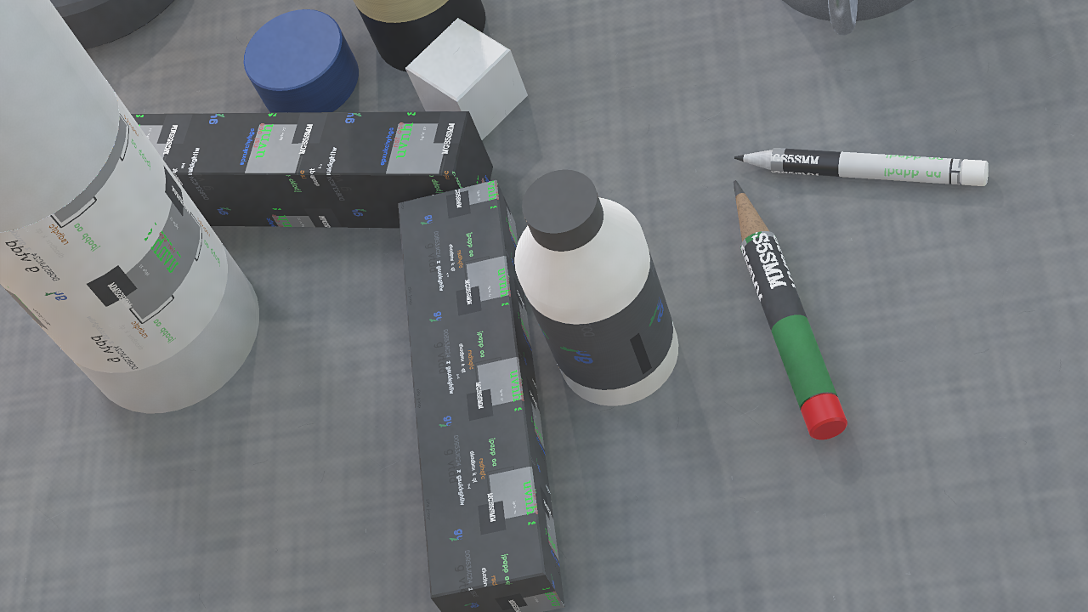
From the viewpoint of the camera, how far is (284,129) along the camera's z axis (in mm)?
814

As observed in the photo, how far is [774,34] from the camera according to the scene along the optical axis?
2.736 ft

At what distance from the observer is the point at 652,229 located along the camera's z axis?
2.594ft

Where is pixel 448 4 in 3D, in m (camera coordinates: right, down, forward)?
(-0.047, -0.149, 0.843)

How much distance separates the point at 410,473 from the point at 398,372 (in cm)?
5.3

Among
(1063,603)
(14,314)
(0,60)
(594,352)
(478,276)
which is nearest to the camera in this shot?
(0,60)

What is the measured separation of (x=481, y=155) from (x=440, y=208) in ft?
0.15

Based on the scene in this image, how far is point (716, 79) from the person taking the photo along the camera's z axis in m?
0.83

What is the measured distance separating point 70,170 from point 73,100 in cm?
2.8

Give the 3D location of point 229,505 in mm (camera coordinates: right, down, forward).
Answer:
(-142, 90, 766)

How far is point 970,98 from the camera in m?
0.79

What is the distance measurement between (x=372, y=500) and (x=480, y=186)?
0.15 meters

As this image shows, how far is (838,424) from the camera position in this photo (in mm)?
705

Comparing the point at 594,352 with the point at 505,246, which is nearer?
the point at 594,352

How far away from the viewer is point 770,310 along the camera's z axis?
73.7 centimetres

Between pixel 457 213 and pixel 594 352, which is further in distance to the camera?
pixel 457 213

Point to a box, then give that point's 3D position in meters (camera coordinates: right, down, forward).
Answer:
(316,163), at (-0.107, -0.067, 0.798)

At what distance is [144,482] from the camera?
30.84 inches
